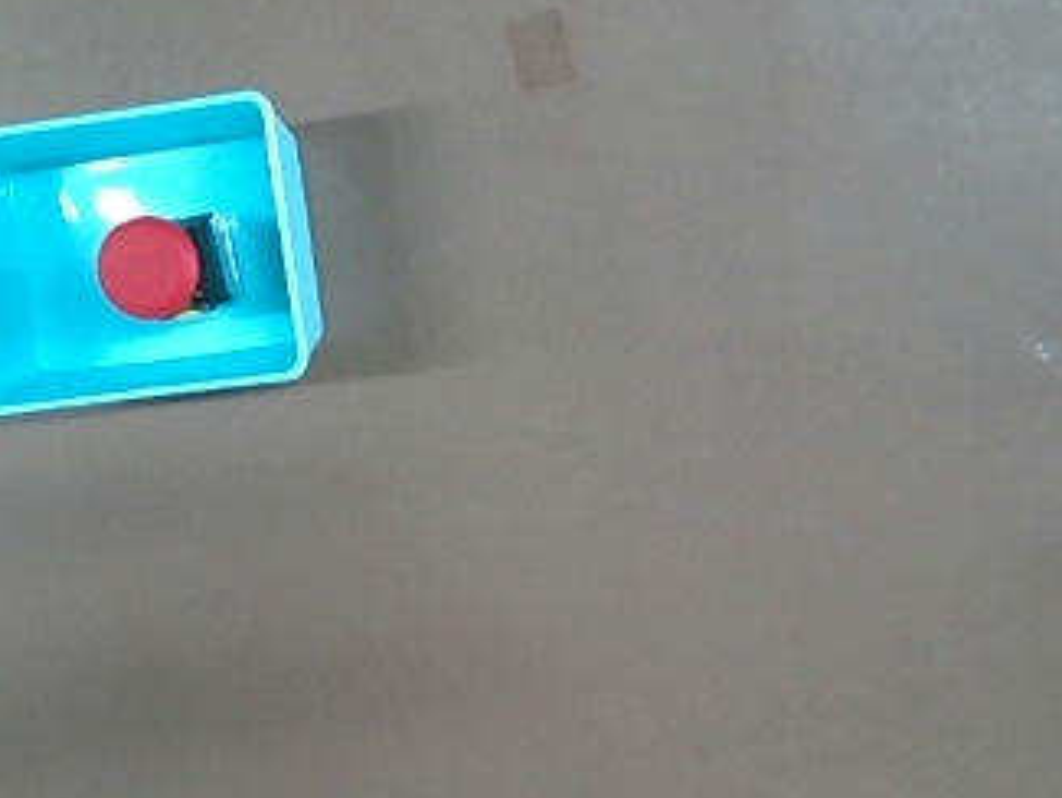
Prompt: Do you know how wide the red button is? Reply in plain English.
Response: The real width of the red button is roughly 0.039 meters.

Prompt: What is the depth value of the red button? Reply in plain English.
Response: The red button sits 0.471 meters from the camera.

